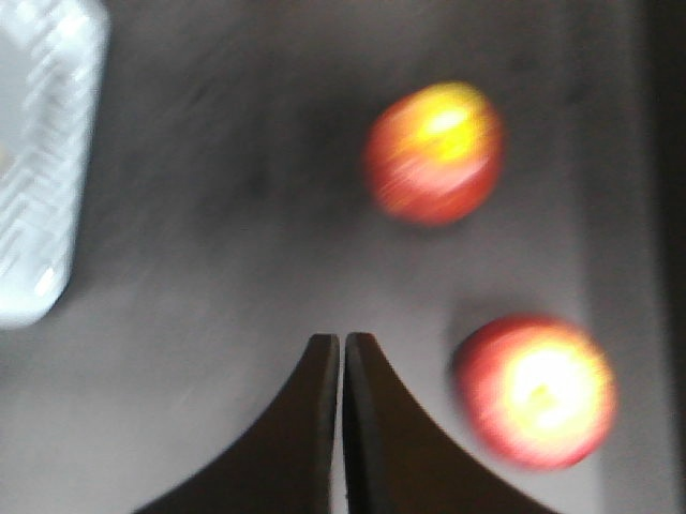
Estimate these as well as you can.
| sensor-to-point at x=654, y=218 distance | 35.4 cm |
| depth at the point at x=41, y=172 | 34.7 cm |
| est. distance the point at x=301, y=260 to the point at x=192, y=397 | 11.7 cm |
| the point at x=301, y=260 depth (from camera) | 37.0 cm |
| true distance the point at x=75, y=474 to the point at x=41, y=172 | 19.9 cm |
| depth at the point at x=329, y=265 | 36.8 cm |
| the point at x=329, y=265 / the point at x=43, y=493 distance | 23.9 cm |
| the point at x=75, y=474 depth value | 35.2 cm |
